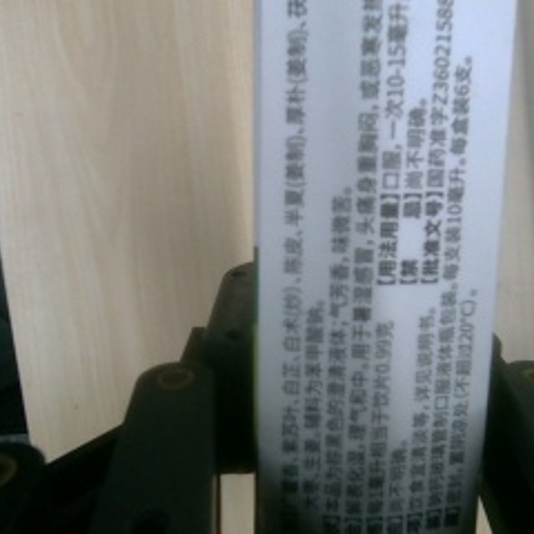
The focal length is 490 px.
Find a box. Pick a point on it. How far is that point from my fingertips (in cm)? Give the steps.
Where the fingertips would meet: pixel (322, 295), depth ≈ 11.2 cm
Box: pixel (386, 223), depth ≈ 6.2 cm
Forward = object depth − fingertip depth = 6.2 − 11.2 = -5.0 cm
Right of the fingertips ≈ 0.4 cm
Down from the fingertips ≈ -1.2 cm
Straight-line distance = √(forward² + right² + down²) = √((-5.0)² + 0.4² + (-1.2)²) = 5.2 cm
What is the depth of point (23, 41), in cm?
25.6
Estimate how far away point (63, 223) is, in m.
0.268
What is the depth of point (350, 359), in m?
0.065
